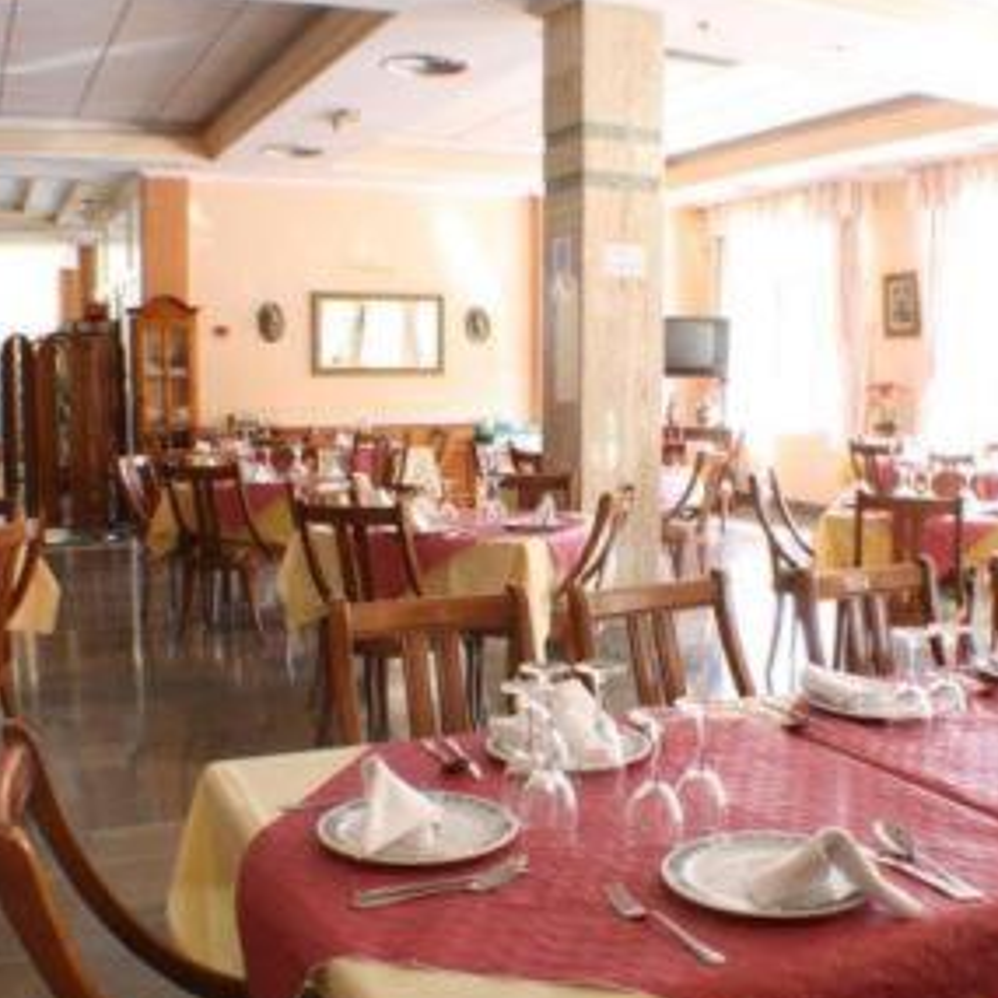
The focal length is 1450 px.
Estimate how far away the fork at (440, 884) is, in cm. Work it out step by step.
Edge pixels: (354, 908), (529, 863)
Physical size across the view ≈ 23.3 cm
Size in the image = sqrt((529 - 354)^2 + (908 - 863)^2) = 181 px
Depth = focal length * physical size / size in the image = 1450 * 23.3 / 181 = 186.7 cm
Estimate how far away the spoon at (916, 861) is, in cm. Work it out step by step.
Edge pixels: (873, 821), (974, 901)
Physical size across the view ≈ 17.5 cm
Size in the image = sqrt((974 - 873)^2 + (901 - 821)^2) = 129 px
Depth = focal length * physical size / size in the image = 1450 * 17.5 / 129 = 196.7 cm
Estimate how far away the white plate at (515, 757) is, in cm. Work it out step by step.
Edge pixels: (485, 754), (650, 745)
Physical size across the view ≈ 27.9 cm
Size in the image = sqrt((650 - 485)^2 + (754 - 745)^2) = 165 px
Depth = focal length * physical size / size in the image = 1450 * 27.9 / 165 = 245.2 cm
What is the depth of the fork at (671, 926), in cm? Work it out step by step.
Edge pixels: (606, 889), (721, 965)
Physical size across the view ≈ 16.8 cm
Size in the image = sqrt((721 - 606)^2 + (965 - 889)^2) = 138 px
Depth = focal length * physical size / size in the image = 1450 * 16.8 / 138 = 176.5 cm
